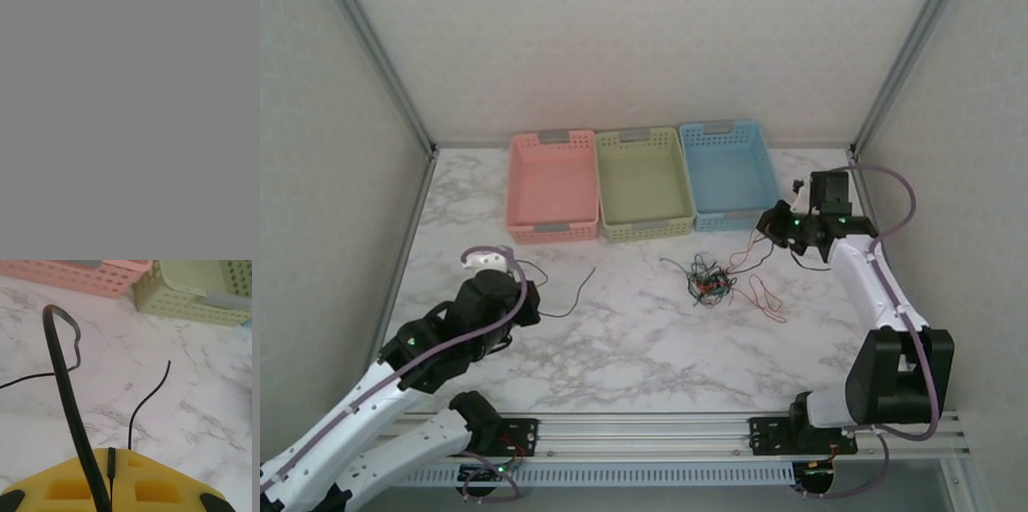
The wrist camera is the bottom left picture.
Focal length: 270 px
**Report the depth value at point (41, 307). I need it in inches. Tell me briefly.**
Maybe 12.9 inches.

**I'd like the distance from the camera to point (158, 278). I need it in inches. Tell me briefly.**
I'd say 12.7 inches.

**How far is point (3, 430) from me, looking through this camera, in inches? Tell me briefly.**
Estimated at 10.6 inches.

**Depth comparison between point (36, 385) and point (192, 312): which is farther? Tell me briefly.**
The farther one is point (192, 312).

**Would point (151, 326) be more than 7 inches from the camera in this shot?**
Yep

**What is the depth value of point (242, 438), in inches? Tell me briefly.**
Point (242, 438) sits about 16.0 inches away.

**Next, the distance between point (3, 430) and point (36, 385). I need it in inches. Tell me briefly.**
Looks like 2.4 inches.

